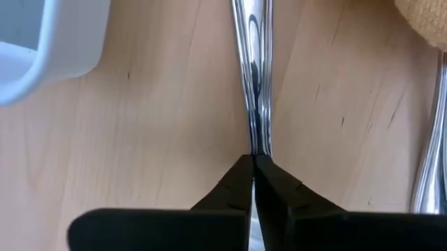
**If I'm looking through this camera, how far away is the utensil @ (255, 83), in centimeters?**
10.0 centimeters

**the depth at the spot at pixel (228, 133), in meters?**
0.105 meters

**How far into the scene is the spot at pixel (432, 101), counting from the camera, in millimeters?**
105 millimeters

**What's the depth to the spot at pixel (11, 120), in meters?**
0.102 meters

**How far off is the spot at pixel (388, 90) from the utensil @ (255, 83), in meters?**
0.063 meters

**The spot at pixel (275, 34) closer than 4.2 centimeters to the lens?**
no

